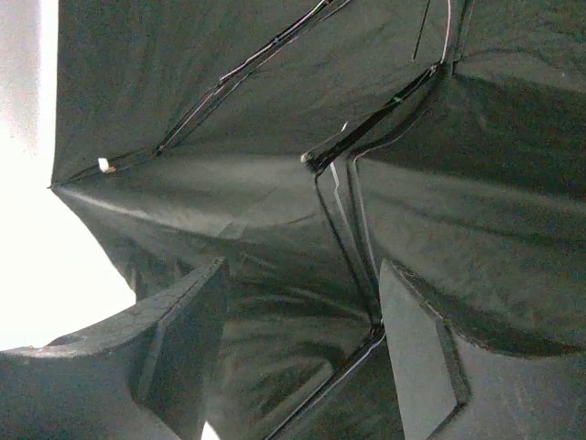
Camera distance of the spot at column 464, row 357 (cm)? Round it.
Roughly 7 centimetres

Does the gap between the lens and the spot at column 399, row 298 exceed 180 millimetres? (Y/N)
N

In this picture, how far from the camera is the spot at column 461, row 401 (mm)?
Roughly 69 millimetres

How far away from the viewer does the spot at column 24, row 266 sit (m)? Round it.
Roughly 0.43 metres

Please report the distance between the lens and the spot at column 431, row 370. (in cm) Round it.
Roughly 9 centimetres

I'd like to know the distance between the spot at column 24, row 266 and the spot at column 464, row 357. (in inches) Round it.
Roughly 19 inches

